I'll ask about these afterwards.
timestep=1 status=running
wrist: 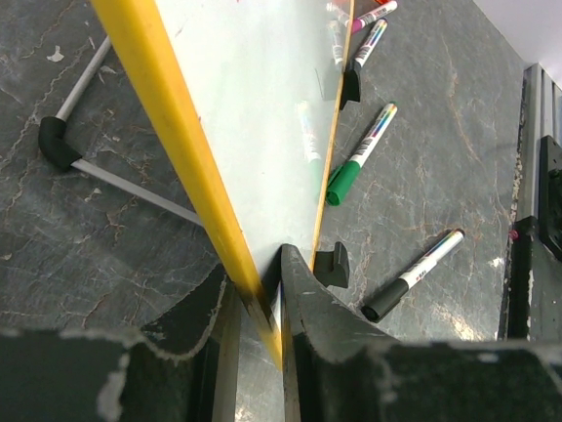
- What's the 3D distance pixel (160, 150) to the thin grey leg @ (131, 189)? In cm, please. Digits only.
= 3.0
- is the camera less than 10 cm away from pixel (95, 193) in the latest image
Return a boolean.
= False
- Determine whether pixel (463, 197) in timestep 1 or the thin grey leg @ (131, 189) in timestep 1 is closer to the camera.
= thin grey leg @ (131, 189) in timestep 1
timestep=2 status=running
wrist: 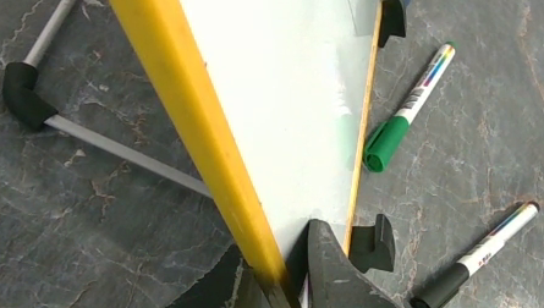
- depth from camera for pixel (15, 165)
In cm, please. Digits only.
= 18.6
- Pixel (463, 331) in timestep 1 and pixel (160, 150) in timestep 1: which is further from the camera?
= pixel (463, 331) in timestep 1
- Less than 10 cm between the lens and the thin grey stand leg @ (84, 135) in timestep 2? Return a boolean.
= False
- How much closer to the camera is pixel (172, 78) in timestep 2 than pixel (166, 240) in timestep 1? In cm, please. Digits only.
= 14.1
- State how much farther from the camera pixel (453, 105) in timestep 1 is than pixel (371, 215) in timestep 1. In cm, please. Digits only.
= 15.0
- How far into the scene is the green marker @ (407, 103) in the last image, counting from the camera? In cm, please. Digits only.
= 30.9
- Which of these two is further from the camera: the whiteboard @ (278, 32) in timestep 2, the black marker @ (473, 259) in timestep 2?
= black marker
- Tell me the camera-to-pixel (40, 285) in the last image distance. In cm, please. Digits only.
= 17.4
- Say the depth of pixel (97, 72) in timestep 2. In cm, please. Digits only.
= 21.8
